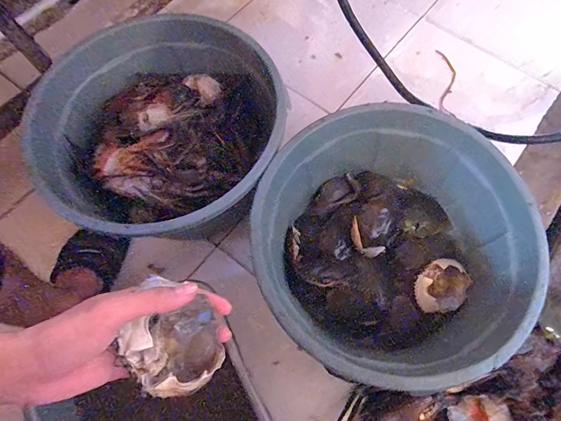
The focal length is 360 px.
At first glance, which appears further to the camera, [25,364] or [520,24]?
[520,24]

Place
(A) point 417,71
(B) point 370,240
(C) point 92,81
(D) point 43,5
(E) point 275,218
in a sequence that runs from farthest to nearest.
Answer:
(D) point 43,5
(A) point 417,71
(C) point 92,81
(B) point 370,240
(E) point 275,218

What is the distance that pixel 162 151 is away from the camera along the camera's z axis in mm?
613

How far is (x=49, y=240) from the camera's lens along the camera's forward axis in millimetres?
746

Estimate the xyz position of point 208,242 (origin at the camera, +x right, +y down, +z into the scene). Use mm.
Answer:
(-142, 65, 729)

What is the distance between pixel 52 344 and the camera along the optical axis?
0.801 ft

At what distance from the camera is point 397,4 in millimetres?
920

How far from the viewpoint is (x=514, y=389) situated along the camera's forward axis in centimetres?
51.5

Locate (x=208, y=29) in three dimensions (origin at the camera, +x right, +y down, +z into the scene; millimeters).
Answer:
(-134, -342, 687)

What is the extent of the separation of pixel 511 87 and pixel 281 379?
32.43 inches

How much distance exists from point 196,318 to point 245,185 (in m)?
0.269

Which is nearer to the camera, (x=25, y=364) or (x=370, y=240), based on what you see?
(x=25, y=364)

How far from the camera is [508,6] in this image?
87.9cm

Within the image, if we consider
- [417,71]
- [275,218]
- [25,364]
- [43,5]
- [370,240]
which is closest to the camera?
[25,364]

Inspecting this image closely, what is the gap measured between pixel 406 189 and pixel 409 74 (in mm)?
303

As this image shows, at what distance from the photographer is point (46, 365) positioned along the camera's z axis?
24.8 centimetres

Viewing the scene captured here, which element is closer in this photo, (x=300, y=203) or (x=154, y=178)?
(x=154, y=178)

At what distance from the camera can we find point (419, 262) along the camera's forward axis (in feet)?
2.163

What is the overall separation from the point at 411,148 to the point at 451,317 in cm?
31.1

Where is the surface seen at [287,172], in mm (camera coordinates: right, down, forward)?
(13, -65, 598)

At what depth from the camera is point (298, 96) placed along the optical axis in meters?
0.836

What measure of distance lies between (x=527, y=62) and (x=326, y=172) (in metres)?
0.609

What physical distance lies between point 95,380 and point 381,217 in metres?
0.534
